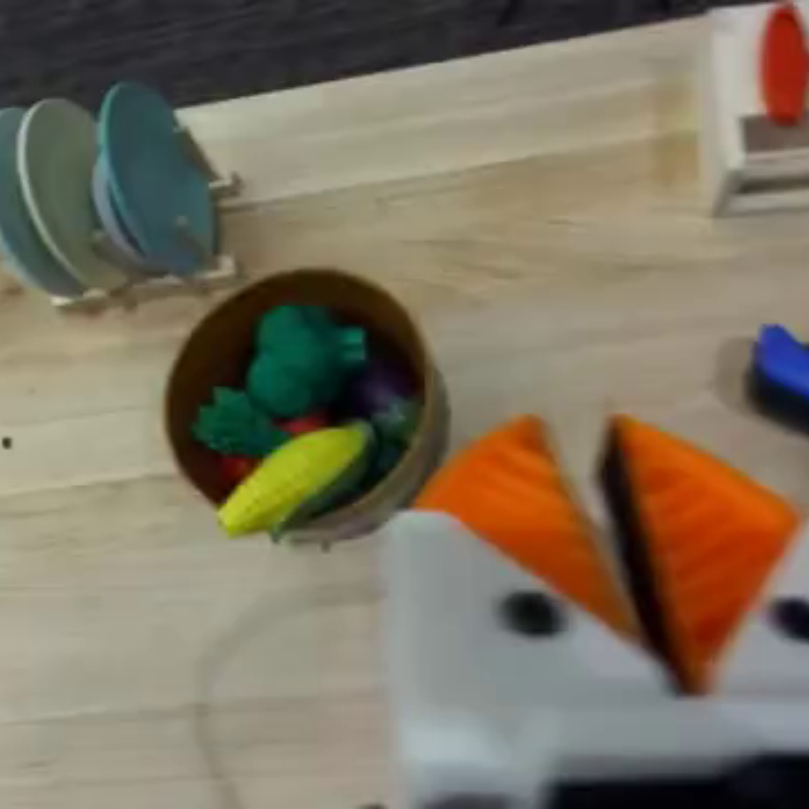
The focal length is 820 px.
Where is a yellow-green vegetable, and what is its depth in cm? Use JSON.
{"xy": [293, 477], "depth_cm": 37.8}
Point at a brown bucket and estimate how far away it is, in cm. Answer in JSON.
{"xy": [311, 421], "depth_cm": 43.4}
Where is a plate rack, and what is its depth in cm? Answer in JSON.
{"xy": [100, 189], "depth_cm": 47.3}
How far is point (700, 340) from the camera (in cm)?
48.1
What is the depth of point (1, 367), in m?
0.554
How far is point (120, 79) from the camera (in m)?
1.738
